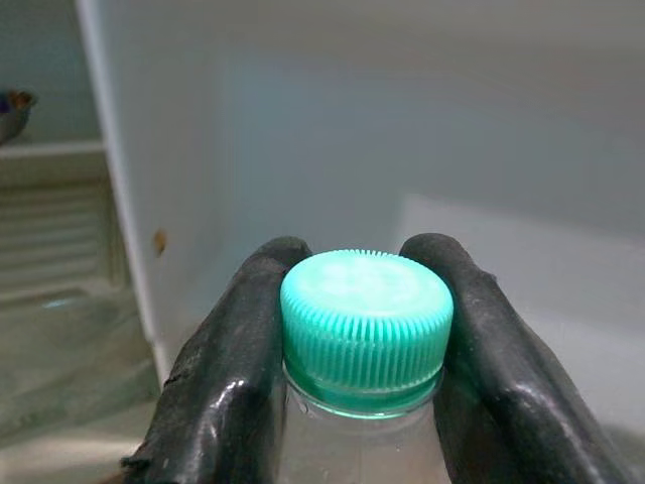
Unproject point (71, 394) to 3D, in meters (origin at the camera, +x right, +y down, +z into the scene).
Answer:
(-0.334, 0.211, 0.541)

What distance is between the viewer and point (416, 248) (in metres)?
0.090

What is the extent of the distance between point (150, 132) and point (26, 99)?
1.015ft

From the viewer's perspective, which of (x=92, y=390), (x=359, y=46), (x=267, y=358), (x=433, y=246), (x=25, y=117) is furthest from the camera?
(x=92, y=390)

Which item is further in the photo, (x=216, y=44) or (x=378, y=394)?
(x=216, y=44)

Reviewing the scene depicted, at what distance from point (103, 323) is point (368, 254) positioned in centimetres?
50.9

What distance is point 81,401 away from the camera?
0.557 meters

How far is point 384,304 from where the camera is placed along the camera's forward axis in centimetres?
6.5

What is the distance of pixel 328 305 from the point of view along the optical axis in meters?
0.065

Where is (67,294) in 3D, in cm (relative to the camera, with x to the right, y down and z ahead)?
(-28.4, 6.3, 45.2)

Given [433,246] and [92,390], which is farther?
[92,390]

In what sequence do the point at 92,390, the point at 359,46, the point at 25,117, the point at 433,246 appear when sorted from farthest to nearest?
1. the point at 92,390
2. the point at 25,117
3. the point at 359,46
4. the point at 433,246

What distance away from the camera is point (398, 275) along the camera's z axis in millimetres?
73

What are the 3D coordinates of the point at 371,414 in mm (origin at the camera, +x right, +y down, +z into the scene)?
(9, 29, 66)

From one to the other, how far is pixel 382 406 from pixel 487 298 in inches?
0.99

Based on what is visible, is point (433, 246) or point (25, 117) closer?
point (433, 246)

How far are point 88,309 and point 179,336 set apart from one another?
0.289 meters

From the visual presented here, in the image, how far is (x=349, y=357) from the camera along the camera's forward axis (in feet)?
0.203

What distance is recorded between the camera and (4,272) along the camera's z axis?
0.455m

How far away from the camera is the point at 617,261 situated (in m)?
0.230

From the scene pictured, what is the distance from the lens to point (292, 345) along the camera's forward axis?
67mm

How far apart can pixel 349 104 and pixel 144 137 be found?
10.5 centimetres

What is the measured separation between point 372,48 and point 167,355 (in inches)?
8.43
